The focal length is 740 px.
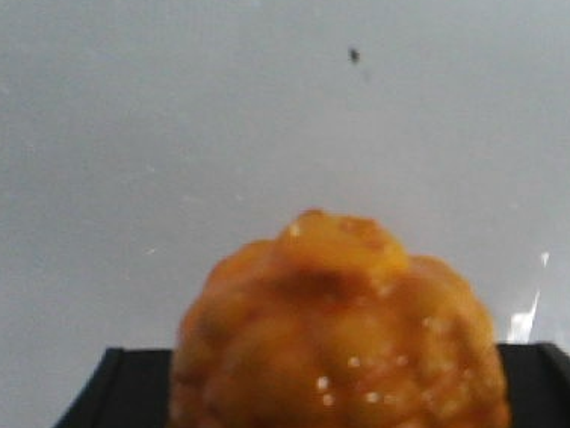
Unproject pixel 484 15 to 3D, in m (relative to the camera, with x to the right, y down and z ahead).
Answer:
(0.033, -0.033, 0.122)

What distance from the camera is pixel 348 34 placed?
0.409ft

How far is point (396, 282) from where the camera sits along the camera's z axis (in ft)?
0.293

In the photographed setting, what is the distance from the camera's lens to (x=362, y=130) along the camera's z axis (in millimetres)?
130

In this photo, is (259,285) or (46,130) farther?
(46,130)

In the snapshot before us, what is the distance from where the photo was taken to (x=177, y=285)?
0.143 metres

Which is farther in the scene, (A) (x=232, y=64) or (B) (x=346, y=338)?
(A) (x=232, y=64)

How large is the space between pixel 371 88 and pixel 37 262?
71 mm

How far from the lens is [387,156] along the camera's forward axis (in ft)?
0.430

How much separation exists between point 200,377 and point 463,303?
3.4cm

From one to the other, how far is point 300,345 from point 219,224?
5.8 centimetres

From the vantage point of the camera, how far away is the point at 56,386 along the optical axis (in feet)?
0.498

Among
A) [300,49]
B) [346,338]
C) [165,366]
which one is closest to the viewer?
[346,338]

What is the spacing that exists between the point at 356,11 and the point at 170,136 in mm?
39

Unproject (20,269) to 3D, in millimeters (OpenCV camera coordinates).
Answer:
(-50, 11, 144)

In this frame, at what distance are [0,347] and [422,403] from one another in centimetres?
9.7

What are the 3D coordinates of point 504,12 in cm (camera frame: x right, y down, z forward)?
(3.6, -3.3, 12.1)

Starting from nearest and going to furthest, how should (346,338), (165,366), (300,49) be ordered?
(346,338) < (165,366) < (300,49)

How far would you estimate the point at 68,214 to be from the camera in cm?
14.0

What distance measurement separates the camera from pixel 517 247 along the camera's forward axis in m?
0.135

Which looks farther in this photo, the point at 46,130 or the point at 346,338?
the point at 46,130

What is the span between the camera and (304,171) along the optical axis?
0.133 metres

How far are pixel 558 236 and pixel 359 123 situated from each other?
4.2 centimetres
